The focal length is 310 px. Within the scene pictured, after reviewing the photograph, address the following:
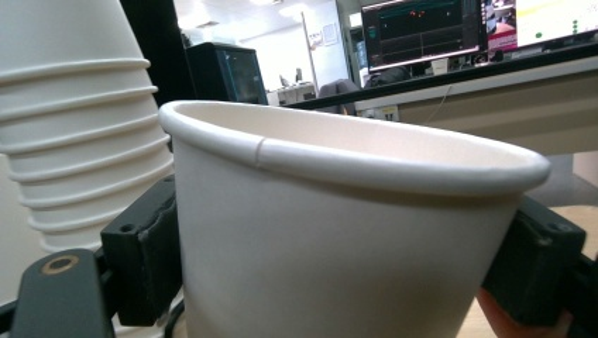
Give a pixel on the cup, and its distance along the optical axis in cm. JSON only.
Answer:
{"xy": [339, 233], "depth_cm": 4.8}

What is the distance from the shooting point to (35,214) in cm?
16.6

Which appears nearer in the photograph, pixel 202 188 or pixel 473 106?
pixel 202 188

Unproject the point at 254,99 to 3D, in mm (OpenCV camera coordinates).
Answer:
(-268, -431, 1900)

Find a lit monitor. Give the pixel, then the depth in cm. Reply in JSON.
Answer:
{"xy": [436, 27], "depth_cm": 166.2}

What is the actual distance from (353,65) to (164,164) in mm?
4823

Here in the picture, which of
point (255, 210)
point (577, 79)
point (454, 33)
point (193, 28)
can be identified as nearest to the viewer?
point (255, 210)

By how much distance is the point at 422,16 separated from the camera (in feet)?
5.422

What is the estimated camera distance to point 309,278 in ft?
0.169

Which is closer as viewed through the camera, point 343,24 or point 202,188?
point 202,188

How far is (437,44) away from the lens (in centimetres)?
168.3

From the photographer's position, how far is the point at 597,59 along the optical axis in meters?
1.217

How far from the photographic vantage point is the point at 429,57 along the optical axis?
5.584 ft

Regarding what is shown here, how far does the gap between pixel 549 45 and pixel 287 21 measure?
357.5cm

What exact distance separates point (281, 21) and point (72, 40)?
4.770 metres

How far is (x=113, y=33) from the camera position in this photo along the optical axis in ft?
0.540

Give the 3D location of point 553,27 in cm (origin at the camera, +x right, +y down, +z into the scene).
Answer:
(126.8, -70.2, 151.1)

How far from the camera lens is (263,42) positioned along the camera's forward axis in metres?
4.530

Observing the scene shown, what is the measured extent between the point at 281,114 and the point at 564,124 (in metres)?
1.719
